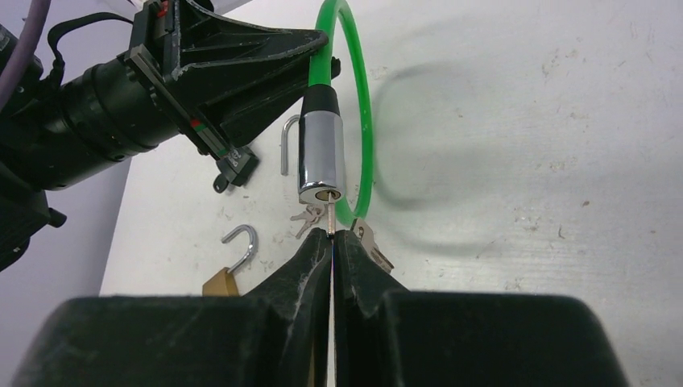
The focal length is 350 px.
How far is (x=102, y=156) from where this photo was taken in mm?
220

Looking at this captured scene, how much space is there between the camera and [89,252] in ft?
2.321

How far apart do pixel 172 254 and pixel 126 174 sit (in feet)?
1.019

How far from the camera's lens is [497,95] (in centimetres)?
32.3

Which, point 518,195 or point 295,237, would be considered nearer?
point 518,195

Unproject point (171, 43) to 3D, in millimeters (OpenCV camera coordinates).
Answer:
(-94, -84, 195)

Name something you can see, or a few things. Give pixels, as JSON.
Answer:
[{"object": "key", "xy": [330, 219]}]

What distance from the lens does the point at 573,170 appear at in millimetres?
275

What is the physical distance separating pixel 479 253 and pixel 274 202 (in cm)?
26.4

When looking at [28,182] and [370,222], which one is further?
[370,222]

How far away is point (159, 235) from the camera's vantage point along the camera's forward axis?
607mm

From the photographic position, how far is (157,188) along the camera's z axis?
25.48 inches

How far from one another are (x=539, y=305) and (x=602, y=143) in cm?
30.2

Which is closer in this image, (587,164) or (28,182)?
(28,182)

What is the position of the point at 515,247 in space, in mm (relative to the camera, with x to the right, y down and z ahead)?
(145, 45, 286)

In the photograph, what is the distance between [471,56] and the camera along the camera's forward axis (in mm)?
347

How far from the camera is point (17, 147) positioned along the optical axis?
7.95 inches

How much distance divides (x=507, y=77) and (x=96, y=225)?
0.787 metres
